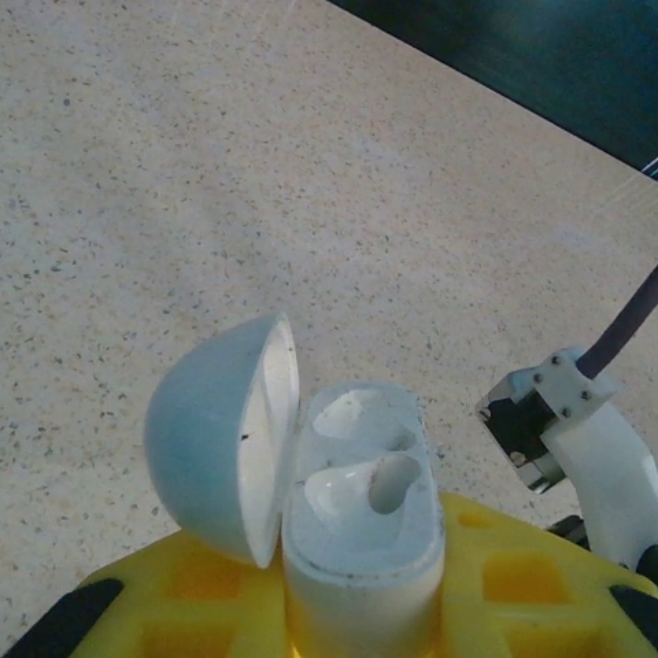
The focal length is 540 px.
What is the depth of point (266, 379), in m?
0.074
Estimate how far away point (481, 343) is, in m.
0.381
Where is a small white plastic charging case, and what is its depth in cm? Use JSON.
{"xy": [362, 549], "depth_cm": 6.1}
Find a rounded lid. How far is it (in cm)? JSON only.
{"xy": [220, 440], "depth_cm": 5.9}
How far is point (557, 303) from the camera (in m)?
0.455
